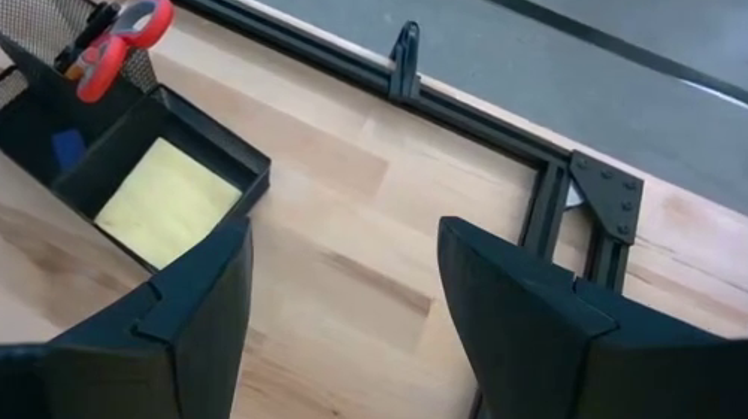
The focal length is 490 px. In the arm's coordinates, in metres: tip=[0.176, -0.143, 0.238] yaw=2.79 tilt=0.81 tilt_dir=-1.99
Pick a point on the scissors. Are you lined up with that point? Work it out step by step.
Scissors: pixel (120, 45)
Where the gripper would land if lowered straight down: (302, 339)
Offset right in the image ≈ -0.107 m
Offset up in the image ≈ 0.135 m
Image right, in the arm's axes = (cos(yaw), sin(yaw)) = (cos(2.79), sin(2.79)) = (-0.939, 0.344)
Image up, in the arm's axes = (-sin(yaw), cos(yaw)) = (-0.344, -0.939)
Move = offset right * image right + offset up * image up = -0.107 * (-0.939, 0.344) + 0.135 * (-0.344, -0.939) = (0.054, -0.164) m
Target = tip + move = (0.176, -0.143) + (0.054, -0.164) = (0.230, -0.307) m
Distance to move = sqrt(0.054^2 + (-0.164)^2) = 0.173 m
Lined up (within 0.02 m)? 0.173 >= 0.02, so no
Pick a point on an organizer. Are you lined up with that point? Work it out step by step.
Organizer: pixel (105, 149)
Where the gripper would land if lowered straight down: (302, 339)
Offset right in the image ≈ -0.145 m
Offset up in the image ≈ 0.123 m
Image right, in the arm's axes = (cos(yaw), sin(yaw)) = (cos(2.79), sin(2.79)) = (-0.939, 0.344)
Image up, in the arm's axes = (-sin(yaw), cos(yaw)) = (-0.344, -0.939)
Move = offset right * image right + offset up * image up = -0.145 * (-0.939, 0.344) + 0.123 * (-0.344, -0.939) = (0.094, -0.165) m
Target = tip + move = (0.176, -0.143) + (0.094, -0.165) = (0.270, -0.308) m
Distance to move = sqrt(0.094^2 + (-0.165)^2) = 0.190 m
Lined up (within 0.02 m)? 0.190 >= 0.02, so no
